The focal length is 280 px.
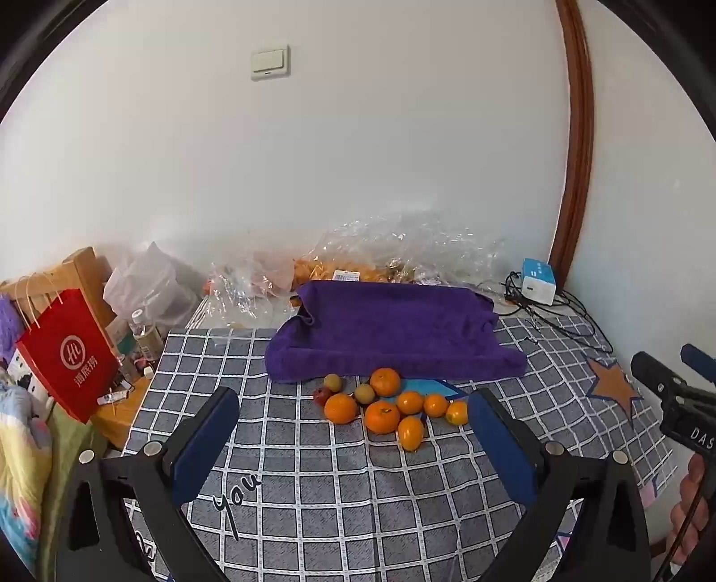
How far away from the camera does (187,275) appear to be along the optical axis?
67.0 cm

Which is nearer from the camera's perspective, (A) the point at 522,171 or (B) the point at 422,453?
(B) the point at 422,453

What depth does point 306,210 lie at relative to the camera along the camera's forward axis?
1.979ft

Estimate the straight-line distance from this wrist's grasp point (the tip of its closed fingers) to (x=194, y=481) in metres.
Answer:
0.09

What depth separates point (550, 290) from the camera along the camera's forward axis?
20.82 inches

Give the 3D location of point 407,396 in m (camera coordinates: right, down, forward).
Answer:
(0.068, 0.109, 0.331)

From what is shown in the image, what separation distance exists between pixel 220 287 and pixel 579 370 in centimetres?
69.6

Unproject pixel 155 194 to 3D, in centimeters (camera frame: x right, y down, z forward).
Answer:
(-51.8, -30.4, 53.5)

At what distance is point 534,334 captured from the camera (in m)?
0.46

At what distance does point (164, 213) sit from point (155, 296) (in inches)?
9.20

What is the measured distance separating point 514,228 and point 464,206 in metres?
0.17

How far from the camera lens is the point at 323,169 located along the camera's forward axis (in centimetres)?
55.4

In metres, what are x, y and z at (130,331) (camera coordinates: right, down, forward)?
(-0.639, 0.062, 0.593)

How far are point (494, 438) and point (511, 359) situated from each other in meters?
0.35

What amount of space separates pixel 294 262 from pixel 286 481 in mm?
473

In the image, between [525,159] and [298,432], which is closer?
[298,432]

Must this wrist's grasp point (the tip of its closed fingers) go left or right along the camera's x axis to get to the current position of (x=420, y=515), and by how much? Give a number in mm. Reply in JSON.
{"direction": "right", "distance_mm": 69}

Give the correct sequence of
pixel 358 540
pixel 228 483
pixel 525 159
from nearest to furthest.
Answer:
pixel 358 540 → pixel 228 483 → pixel 525 159

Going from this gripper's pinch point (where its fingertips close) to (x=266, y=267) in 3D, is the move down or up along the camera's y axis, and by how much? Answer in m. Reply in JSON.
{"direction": "up", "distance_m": 0.122}

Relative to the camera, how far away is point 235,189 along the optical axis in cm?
56.0

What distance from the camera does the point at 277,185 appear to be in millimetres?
566

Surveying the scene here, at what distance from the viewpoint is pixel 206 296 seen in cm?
54.3

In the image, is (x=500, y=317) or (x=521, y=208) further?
(x=521, y=208)

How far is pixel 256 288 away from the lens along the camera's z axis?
1.645 ft

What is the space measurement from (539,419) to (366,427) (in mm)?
250

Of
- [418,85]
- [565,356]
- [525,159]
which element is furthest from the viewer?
[525,159]

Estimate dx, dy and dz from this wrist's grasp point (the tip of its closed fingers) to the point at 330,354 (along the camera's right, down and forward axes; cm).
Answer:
(-3.1, 2.7, 24.6)
